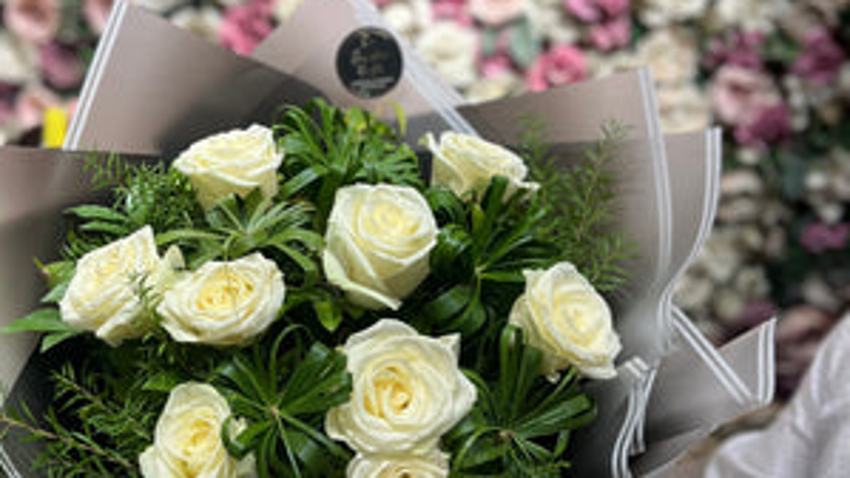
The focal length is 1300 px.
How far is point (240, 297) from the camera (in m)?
0.66
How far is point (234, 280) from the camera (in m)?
0.67
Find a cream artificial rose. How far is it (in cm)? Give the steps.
Pixel: (399, 391)
Opposite edges: (345, 442), (456, 337)
Apparent span = sqrt((456 - 345)**2 + (442 - 337)**2) = 153 px
Actual span ~ 7.6 cm
Depth = focal length * actual span / apparent span = 1300 * 7.6 / 153 = 64.6 cm
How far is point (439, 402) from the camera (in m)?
0.64
